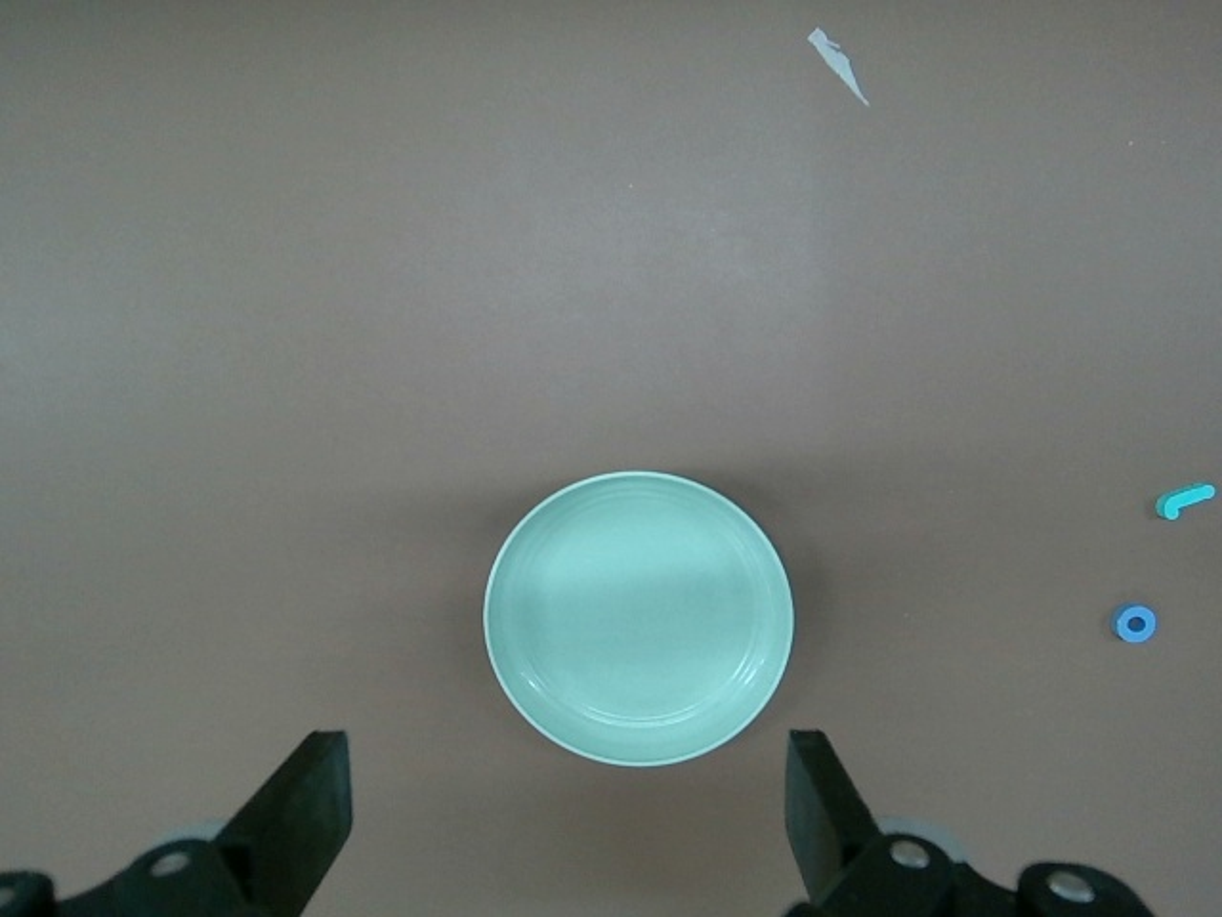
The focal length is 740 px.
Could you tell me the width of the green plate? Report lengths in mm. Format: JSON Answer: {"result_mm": 196}
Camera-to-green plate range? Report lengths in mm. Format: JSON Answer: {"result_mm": 492}
